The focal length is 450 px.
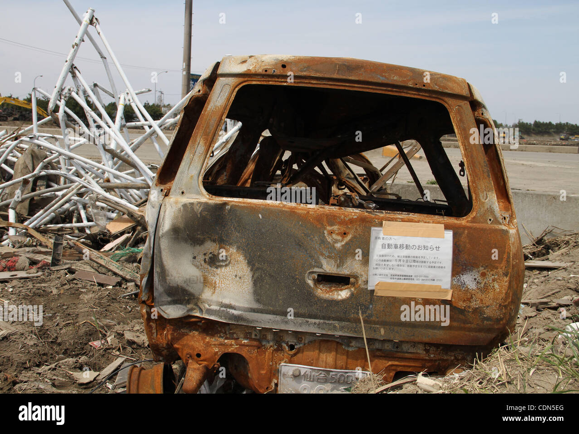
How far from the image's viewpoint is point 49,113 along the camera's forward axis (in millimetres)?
6368

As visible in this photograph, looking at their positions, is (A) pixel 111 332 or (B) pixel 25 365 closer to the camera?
(B) pixel 25 365

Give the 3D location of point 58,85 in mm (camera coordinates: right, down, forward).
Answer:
(-3161, -1807, 6125)

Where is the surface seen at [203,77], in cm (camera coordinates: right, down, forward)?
(-46, -75, 239)

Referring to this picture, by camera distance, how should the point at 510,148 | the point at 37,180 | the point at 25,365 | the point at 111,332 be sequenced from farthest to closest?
the point at 510,148 > the point at 37,180 > the point at 111,332 > the point at 25,365

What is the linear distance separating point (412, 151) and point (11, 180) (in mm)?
6437

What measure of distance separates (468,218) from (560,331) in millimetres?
977

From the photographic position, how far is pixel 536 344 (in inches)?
101

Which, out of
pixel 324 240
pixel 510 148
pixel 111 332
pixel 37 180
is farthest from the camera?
pixel 510 148

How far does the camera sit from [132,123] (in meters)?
6.75

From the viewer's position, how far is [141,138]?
6.52 metres

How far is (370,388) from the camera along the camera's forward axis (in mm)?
2124

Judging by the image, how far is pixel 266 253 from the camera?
2071 millimetres

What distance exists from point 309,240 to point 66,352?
234cm

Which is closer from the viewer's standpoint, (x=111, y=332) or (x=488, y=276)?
(x=488, y=276)

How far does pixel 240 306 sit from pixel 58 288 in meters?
2.98

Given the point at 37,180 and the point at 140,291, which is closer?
the point at 140,291

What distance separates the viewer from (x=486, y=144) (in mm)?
2317

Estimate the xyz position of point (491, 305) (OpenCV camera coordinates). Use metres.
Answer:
(0.95, 0.42, 2.09)

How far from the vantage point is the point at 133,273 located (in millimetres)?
4736

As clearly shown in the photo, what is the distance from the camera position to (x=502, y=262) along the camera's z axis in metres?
2.10

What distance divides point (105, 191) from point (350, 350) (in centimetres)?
488

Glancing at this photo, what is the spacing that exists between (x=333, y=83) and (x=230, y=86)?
1.67 feet
